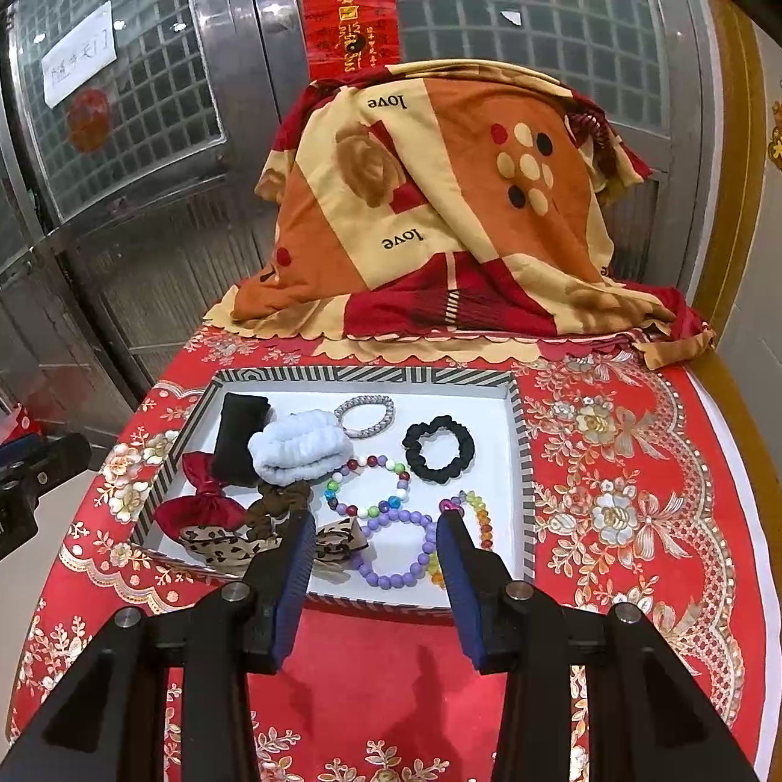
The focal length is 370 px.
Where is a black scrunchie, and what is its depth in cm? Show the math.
Location: (418, 430)
Opposite edges: (406, 461), (473, 439)
Apparent span = sqrt((473 - 406)**2 + (461 - 439)**2) = 71 px
Real span ~ 6.3 cm
Depth = focal length * real span / apparent span = 370 * 6.3 / 71 = 32.8 cm
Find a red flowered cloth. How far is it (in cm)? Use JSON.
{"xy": [642, 520], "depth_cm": 25.6}
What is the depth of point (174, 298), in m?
0.86
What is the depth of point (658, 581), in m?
0.22
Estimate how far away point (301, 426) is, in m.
0.31
